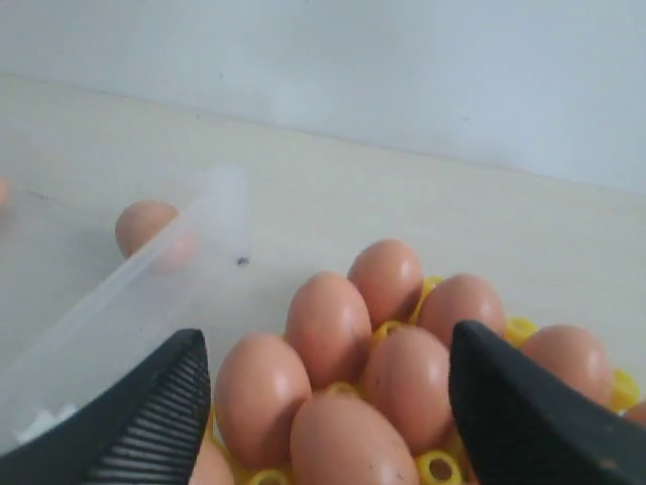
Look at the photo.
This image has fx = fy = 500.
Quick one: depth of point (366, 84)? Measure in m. 0.466
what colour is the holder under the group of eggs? it's yellow.
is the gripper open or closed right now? the gripper is open.
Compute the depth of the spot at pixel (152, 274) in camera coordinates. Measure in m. 0.265
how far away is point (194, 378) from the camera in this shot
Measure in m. 0.097
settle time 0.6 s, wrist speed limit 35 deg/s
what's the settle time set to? 0.6 s
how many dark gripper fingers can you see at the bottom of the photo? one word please two
